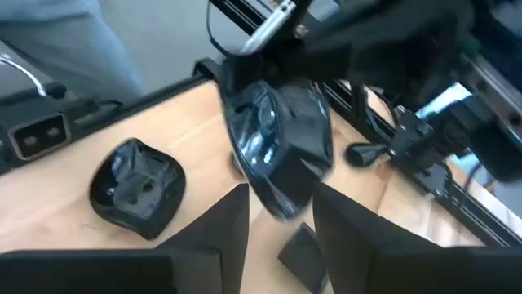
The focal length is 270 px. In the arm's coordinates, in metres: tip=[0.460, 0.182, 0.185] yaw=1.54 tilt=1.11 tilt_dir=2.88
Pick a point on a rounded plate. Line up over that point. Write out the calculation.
Rounded plate: at (281, 147)
Spot straight below the gripper: (183, 290)
Gap right in the image ≈ 0.000 m
Gap up in the image ≈ 0.025 m
Image right, in the arm's axes = (cos(yaw), sin(yaw)) = (cos(1.54), sin(1.54)) = (0.031, 1.000)
Image up, in the arm's axes = (-sin(yaw), cos(yaw)) = (-1.000, 0.031)
Move = gap right × image right + gap up × image up = 0.000 × (0.031, 1.000) + 0.025 × (-1.000, 0.031) = (-0.025, 0.001) m
New position = tip + move = (0.460, 0.182) + (-0.025, 0.001) = (0.435, 0.183) m
Length of the move = √((-0.025)² + 0.001²) = 0.025 m
Lined up before moving (within 0.02 m)? 0.025 ≥ 0.02, so no
